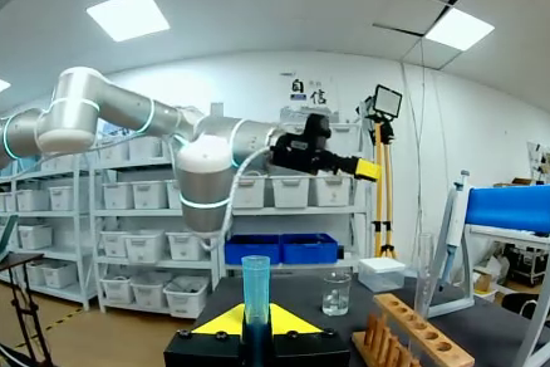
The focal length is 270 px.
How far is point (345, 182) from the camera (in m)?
1.89
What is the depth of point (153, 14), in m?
1.67
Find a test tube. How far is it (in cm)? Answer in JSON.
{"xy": [258, 299], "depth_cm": 12.7}
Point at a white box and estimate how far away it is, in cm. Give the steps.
Location: (291, 190)
Endpoints: (274, 192), (308, 192)
Span in the image = 308 − 274 = 34 px
Physical span ≈ 24.5 cm
Distance = focal length × physical span ÷ span in the image = 270 × 24.5 ÷ 34 = 194.6 cm
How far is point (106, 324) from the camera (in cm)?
181.2
